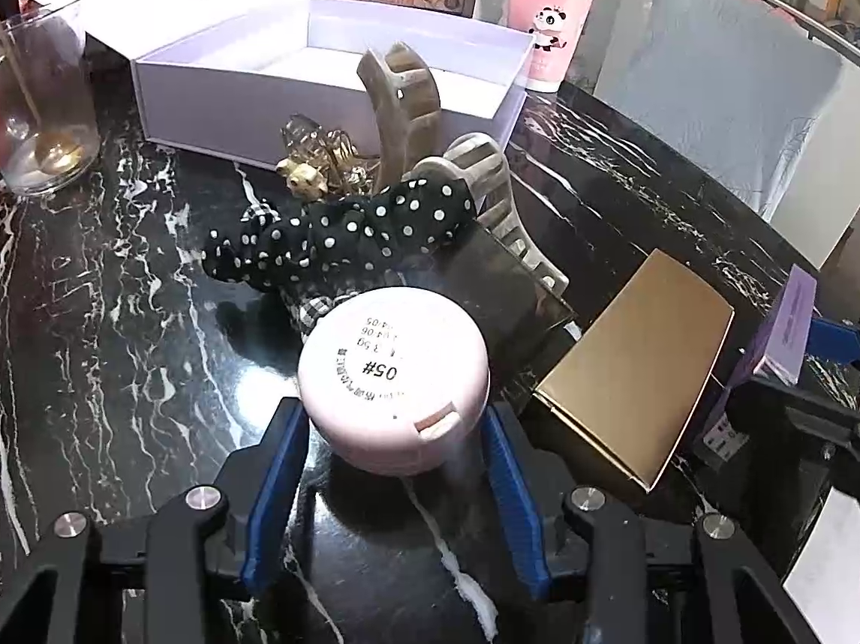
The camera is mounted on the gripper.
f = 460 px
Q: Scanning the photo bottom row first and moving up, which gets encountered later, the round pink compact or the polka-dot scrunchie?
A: the polka-dot scrunchie
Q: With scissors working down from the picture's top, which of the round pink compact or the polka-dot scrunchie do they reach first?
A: the polka-dot scrunchie
